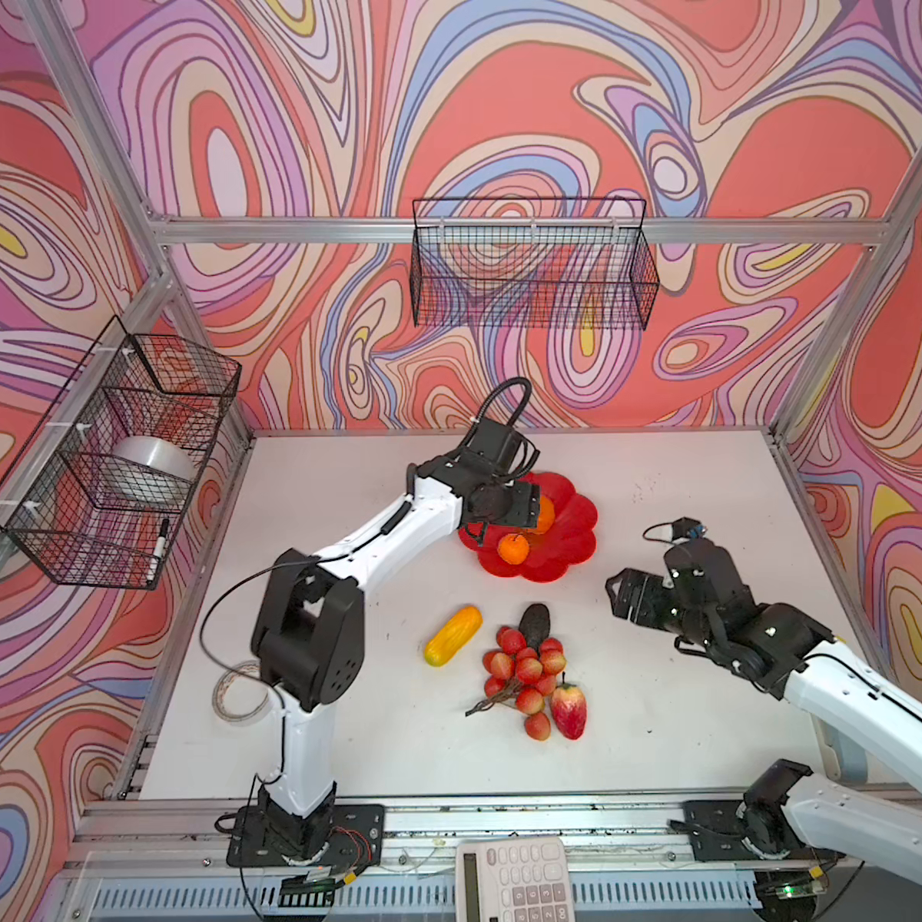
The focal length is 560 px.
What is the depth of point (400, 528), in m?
0.582
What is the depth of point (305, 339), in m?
1.105
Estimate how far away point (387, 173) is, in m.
0.887
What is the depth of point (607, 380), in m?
1.197
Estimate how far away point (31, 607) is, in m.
0.695
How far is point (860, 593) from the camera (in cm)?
102.7
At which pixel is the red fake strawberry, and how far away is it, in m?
(568, 704), 0.820 m
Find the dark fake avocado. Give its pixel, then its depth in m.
(535, 623), 0.906 m
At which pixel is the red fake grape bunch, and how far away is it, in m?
(519, 674), 0.811 m
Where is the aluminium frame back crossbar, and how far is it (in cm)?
(160, 230), 90.7 cm
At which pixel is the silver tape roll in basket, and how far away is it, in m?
(143, 470), 0.714 m
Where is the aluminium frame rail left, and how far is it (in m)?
(41, 453), 0.687 m
